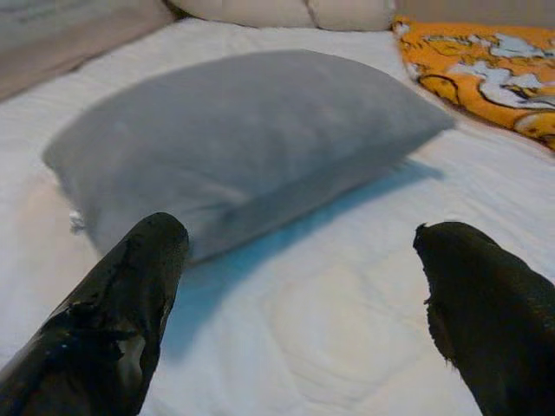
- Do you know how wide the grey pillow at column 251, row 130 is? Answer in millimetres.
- 186 mm
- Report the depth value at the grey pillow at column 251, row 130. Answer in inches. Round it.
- 11 in
